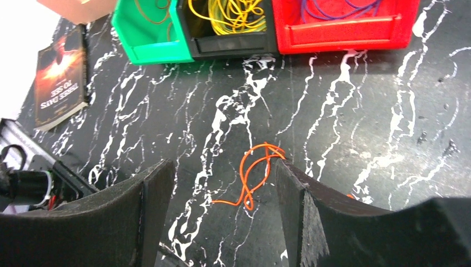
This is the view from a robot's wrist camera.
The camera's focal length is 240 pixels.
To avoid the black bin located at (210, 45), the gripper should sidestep right.
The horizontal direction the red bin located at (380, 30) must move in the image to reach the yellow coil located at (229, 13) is left.
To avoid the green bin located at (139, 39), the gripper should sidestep right.
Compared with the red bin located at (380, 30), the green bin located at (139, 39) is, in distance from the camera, farther.
